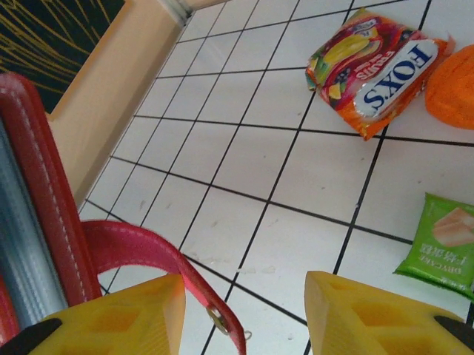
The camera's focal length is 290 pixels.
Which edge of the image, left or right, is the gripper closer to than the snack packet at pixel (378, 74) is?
Left.
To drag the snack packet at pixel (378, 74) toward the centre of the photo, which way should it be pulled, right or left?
Left.
